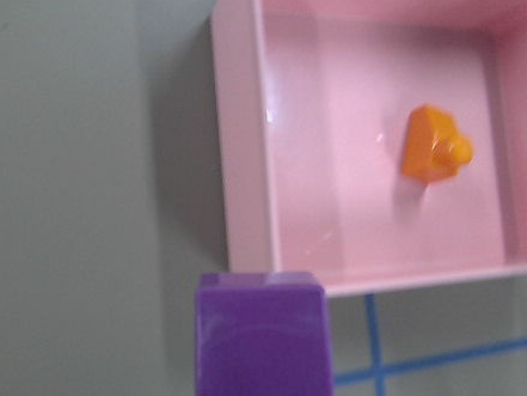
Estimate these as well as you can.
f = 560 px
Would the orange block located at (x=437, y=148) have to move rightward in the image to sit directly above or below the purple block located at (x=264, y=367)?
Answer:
No.
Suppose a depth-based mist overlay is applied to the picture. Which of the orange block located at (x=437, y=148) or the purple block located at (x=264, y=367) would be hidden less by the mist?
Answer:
The purple block.
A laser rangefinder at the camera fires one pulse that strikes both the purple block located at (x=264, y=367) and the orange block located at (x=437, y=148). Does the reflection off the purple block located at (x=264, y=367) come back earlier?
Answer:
Yes.
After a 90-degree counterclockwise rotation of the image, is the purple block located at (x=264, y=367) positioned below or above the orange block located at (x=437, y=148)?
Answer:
Below.
